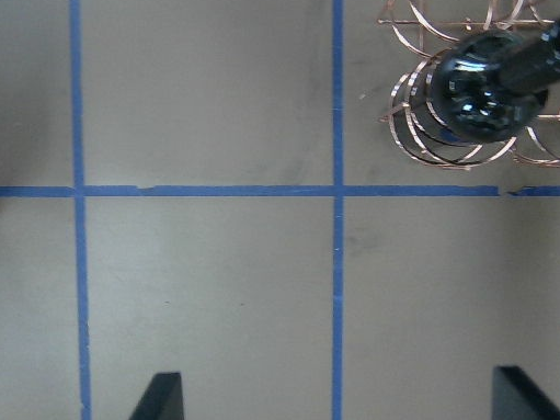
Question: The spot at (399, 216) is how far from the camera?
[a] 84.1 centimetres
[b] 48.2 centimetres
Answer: b

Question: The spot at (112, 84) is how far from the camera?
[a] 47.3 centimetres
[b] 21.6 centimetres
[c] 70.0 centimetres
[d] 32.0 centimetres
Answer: a

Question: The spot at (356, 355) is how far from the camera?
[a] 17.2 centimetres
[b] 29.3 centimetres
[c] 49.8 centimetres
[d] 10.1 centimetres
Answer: c

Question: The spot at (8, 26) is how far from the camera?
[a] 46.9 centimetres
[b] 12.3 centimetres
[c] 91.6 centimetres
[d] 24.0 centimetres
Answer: a

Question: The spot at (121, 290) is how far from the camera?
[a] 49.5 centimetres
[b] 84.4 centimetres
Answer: a

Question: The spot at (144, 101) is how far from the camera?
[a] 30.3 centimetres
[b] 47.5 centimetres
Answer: b

